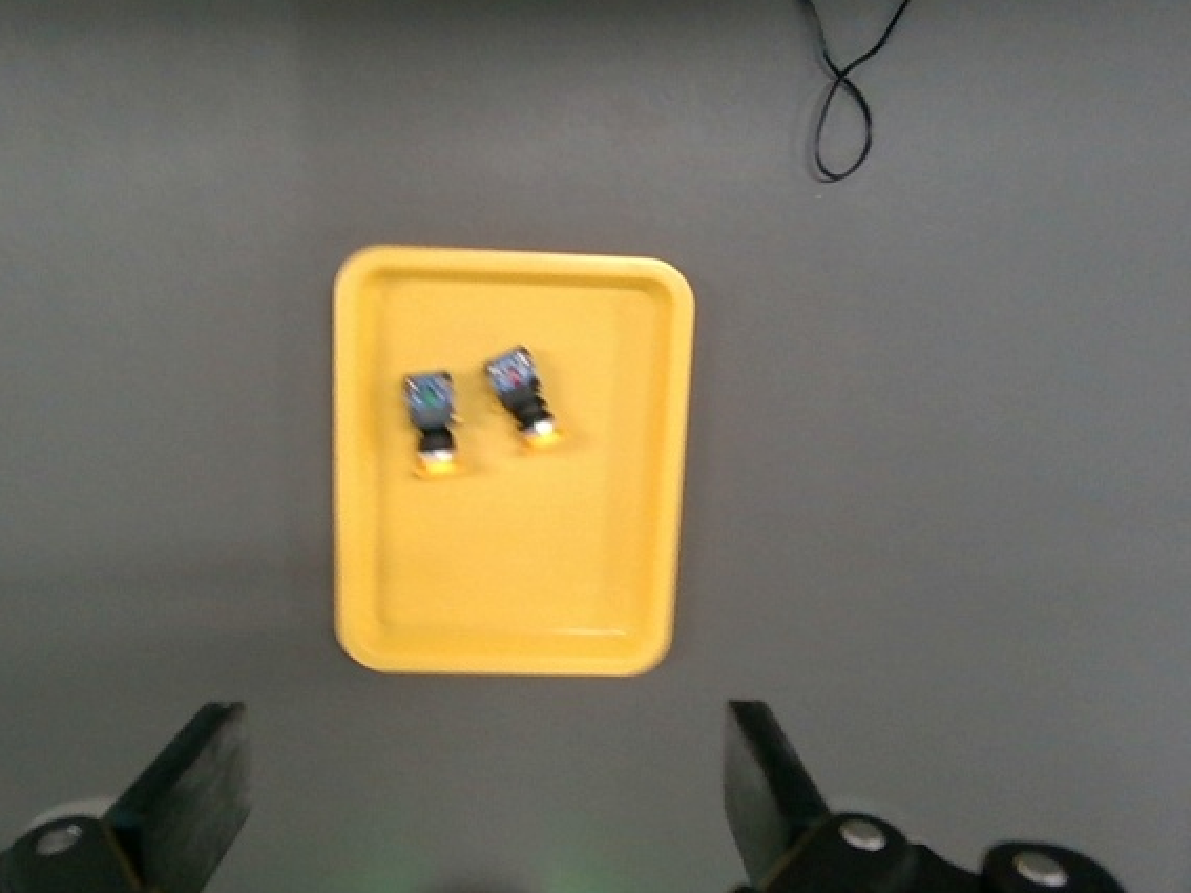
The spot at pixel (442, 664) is 2.1 cm above the tabletop.
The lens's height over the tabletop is 64.1 cm.
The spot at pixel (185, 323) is 0.0 cm above the tabletop.
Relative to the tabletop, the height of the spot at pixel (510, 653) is 1.6 cm.
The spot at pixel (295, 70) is 0.0 cm above the tabletop.
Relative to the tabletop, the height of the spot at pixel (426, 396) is 3.2 cm.
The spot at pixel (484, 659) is 2.0 cm above the tabletop.
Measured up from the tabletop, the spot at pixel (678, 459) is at 2.6 cm.
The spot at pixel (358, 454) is 2.0 cm above the tabletop.
